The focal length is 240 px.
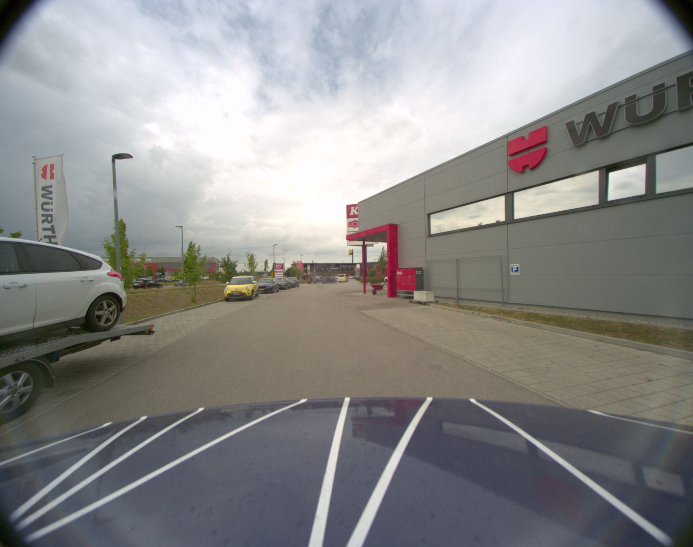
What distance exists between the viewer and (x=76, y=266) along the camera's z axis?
3.92 m

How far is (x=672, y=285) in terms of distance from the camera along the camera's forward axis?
6.04m

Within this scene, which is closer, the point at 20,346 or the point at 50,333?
the point at 20,346

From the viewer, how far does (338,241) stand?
18.2 metres

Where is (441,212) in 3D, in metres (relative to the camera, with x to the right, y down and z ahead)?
(4.54, -3.09, 11.79)

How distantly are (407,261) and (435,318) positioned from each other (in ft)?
19.3

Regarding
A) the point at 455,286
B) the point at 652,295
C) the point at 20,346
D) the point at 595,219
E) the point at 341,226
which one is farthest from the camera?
the point at 341,226

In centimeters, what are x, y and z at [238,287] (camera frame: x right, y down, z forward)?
(-723, 74, 1602)

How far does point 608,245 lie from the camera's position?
22.8 ft

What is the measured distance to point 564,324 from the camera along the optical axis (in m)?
6.77

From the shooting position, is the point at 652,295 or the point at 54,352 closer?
the point at 54,352

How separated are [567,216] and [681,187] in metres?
2.12

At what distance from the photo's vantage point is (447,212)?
11618mm

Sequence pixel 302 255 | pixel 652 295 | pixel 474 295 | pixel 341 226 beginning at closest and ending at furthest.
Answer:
pixel 652 295
pixel 474 295
pixel 302 255
pixel 341 226

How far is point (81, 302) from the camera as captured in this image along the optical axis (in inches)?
148

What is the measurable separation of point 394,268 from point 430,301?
390 cm

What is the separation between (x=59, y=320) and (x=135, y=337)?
1431 mm

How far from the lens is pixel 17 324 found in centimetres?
294

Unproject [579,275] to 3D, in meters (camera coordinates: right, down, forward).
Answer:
(7.16, -0.02, 7.51)

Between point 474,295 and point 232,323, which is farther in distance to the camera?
point 474,295

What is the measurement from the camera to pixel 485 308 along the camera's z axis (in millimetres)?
9998

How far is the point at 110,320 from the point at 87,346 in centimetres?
73

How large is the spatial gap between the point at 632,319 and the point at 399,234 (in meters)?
9.64
